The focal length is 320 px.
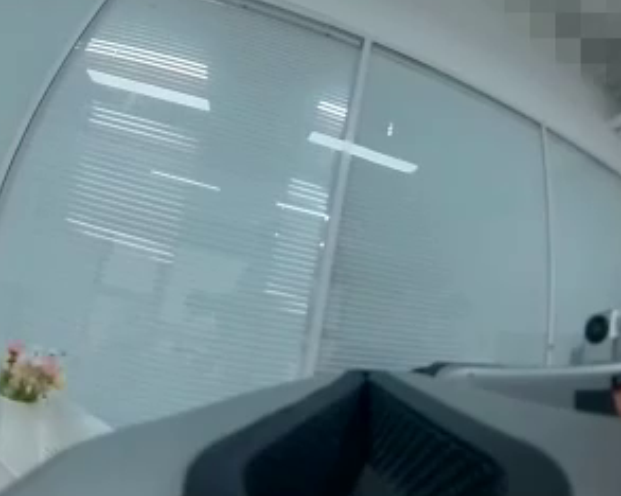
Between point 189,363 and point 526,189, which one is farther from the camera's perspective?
point 526,189

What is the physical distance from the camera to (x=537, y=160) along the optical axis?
1.368 meters

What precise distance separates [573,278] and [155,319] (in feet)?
5.998

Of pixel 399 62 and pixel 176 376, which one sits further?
pixel 399 62

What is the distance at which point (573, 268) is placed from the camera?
132.2 centimetres

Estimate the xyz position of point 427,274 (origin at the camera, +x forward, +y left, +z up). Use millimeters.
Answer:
(1127, -427, -103)

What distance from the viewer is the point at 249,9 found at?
3.722 feet

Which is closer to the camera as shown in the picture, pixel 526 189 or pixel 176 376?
pixel 176 376

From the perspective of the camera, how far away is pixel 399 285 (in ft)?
3.599

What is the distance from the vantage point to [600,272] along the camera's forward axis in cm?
138.0

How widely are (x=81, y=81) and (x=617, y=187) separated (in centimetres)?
296.2

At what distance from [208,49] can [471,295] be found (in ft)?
4.601

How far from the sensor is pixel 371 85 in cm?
119.8

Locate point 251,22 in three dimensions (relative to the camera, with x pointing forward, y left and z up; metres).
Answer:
(1.128, 0.266, 0.921)

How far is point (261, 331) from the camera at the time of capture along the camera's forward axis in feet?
3.231

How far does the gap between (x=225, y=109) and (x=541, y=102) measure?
5.736 feet

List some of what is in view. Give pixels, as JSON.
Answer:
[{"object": "flowers", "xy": [32, 372]}]

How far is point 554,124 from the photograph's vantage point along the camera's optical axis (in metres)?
1.469
